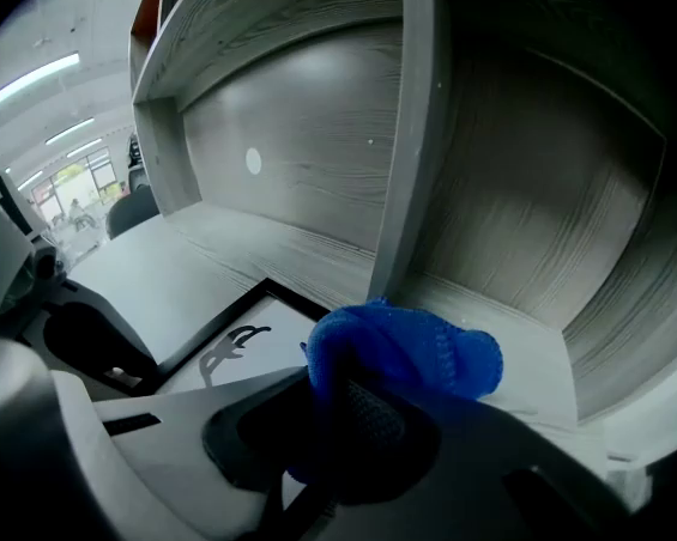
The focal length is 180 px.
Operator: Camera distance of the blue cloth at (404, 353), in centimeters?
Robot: roughly 9.8 centimeters
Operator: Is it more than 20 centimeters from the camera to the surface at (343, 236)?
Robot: yes
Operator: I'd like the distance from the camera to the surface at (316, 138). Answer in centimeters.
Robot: roughly 20.9 centimeters
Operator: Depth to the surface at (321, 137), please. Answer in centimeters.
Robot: roughly 20.5 centimeters
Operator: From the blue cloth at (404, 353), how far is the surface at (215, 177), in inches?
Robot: roughly 21.0 inches
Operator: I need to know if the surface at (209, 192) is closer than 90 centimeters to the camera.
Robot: yes
